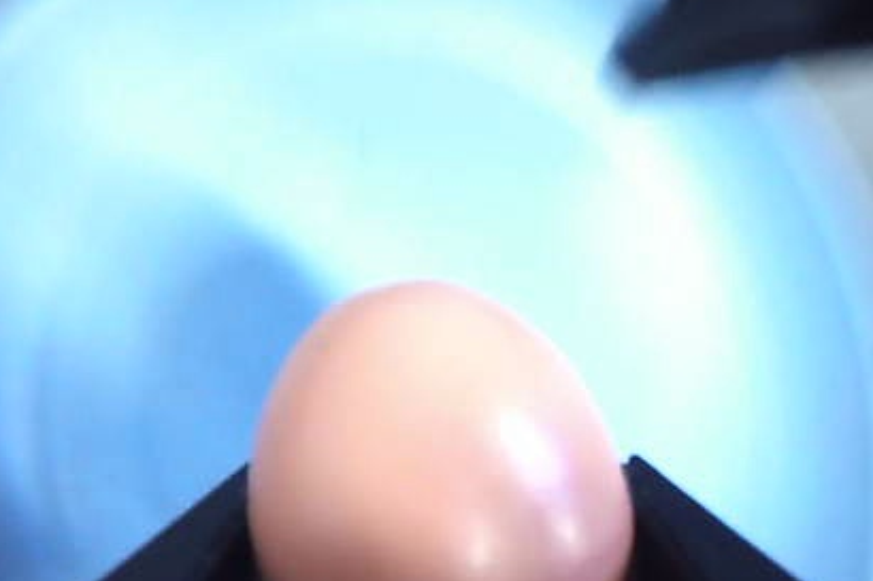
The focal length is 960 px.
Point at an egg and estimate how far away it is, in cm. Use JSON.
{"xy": [446, 518], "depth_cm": 9.1}
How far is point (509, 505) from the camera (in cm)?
9.2
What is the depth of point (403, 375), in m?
0.099
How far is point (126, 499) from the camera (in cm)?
19.1
